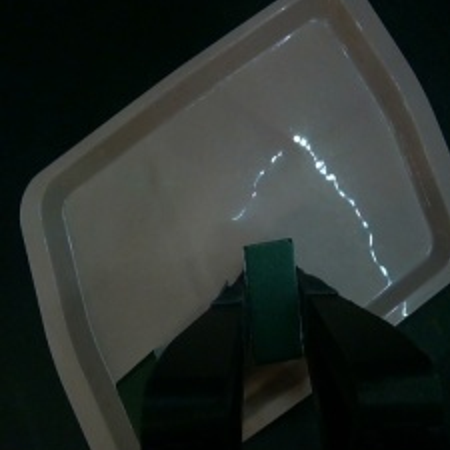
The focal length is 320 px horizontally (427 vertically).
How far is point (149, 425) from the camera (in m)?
0.070
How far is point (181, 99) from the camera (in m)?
0.179
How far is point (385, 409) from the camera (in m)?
0.071
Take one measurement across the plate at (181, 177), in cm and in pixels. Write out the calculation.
True size ≈ 21.7 cm
Edge pixels: (53, 352), (427, 101)
Size in the image = √((427 − 53)² + (352 − 101)²) = 450 px
